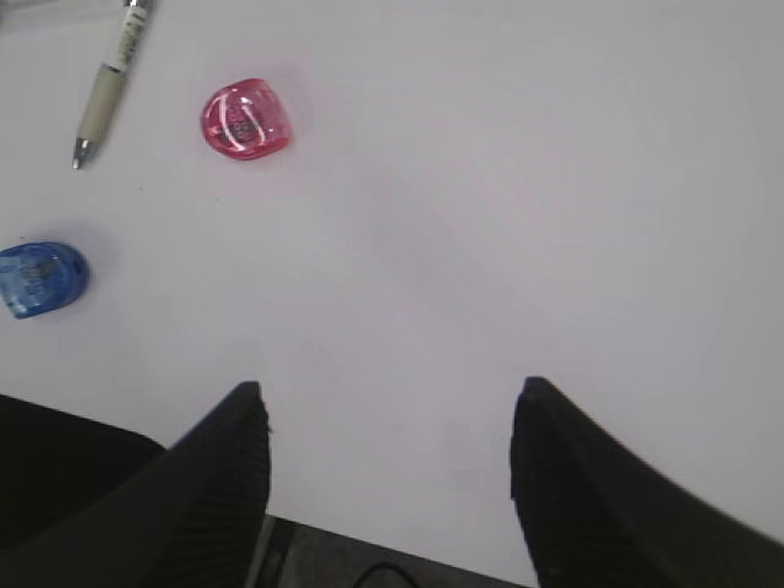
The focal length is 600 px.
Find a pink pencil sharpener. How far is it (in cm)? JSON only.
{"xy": [246, 125], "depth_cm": 30.4}
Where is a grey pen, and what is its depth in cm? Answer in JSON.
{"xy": [110, 82], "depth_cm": 30.6}
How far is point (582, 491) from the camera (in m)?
0.085
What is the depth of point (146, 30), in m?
0.314
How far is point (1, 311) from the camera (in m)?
0.322
